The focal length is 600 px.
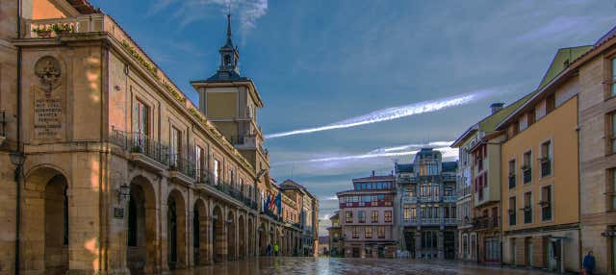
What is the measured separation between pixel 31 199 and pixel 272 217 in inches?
1736

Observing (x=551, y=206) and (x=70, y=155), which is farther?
(x=551, y=206)

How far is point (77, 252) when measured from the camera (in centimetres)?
1925

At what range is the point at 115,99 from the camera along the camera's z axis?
2058 centimetres

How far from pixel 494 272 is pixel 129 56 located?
64.1ft

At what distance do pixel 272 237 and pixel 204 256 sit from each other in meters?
33.1

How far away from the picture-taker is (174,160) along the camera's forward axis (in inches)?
1117

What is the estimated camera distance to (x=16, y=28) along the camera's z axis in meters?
20.2

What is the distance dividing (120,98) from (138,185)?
16.7 feet

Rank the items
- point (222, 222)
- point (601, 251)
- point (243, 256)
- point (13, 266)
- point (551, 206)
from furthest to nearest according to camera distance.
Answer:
point (243, 256), point (222, 222), point (551, 206), point (601, 251), point (13, 266)

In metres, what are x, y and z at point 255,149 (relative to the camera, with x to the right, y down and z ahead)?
(-5.00, 1.15, 57.56)

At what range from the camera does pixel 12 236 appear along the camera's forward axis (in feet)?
63.3

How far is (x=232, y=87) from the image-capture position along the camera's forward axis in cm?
5812

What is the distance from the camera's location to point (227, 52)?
61656 millimetres

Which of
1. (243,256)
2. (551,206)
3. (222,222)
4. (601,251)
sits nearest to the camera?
(601,251)

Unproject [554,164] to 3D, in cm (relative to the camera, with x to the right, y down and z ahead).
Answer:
(1238, 138, 3030)

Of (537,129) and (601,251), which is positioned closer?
(601,251)

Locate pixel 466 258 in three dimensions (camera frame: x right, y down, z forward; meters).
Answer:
(15.55, 11.87, 59.34)

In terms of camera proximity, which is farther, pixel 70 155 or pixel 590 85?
pixel 590 85

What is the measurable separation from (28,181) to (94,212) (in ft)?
8.38

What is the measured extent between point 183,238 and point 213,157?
29.9ft

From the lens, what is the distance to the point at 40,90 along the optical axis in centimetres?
2016

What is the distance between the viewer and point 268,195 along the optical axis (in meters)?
60.2
